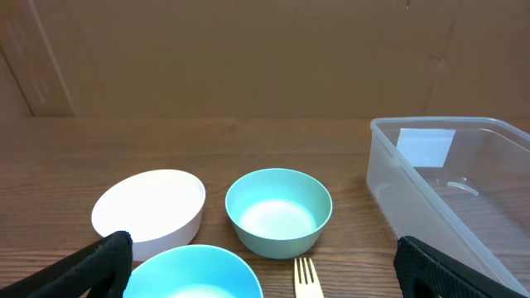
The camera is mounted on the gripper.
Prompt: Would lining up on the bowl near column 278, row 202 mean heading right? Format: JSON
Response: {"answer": true}

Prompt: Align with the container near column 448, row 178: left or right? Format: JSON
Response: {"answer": "right"}

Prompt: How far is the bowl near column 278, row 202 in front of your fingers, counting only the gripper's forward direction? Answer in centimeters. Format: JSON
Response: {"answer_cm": 21.9}

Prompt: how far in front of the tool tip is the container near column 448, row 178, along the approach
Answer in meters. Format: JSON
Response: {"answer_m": 0.279}

